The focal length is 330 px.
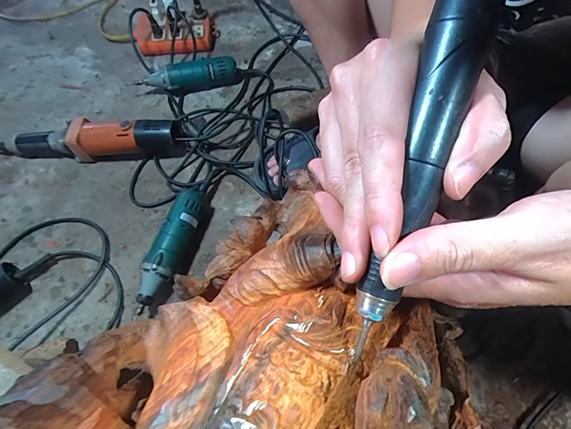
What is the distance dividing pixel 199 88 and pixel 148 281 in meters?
0.44

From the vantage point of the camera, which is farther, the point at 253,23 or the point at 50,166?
the point at 253,23

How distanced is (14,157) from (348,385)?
31.92 inches

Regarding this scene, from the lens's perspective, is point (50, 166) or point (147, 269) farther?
point (50, 166)

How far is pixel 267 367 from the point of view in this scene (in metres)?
0.15

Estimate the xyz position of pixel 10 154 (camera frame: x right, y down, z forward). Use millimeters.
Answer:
(-561, -122, 679)

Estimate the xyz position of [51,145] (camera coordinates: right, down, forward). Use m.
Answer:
(-0.458, -0.134, 0.650)

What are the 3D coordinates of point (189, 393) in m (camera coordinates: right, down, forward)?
(-0.043, 0.080, 0.150)

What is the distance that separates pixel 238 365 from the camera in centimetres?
15.3

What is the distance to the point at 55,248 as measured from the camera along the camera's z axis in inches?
22.75

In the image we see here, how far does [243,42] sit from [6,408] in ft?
2.75

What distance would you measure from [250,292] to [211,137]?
528 mm

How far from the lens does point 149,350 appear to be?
20.0 centimetres

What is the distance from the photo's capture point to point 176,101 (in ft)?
2.38

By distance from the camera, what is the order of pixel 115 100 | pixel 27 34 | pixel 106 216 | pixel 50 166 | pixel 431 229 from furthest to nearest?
pixel 27 34 > pixel 115 100 > pixel 50 166 > pixel 106 216 > pixel 431 229

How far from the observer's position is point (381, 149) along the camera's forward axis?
134 millimetres

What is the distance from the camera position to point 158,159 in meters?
0.65

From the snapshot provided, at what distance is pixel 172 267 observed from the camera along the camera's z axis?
1.694ft

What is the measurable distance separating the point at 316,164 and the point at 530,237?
0.351 ft

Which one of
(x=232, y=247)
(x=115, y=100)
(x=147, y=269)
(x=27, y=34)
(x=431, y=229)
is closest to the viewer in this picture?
(x=431, y=229)

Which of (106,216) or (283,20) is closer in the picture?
(106,216)

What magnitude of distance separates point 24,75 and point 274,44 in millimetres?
597

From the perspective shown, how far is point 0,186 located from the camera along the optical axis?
2.138 feet
